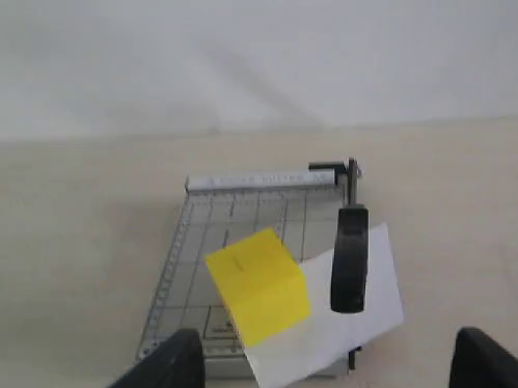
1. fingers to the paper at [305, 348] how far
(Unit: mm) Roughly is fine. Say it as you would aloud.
three hundred six millimetres
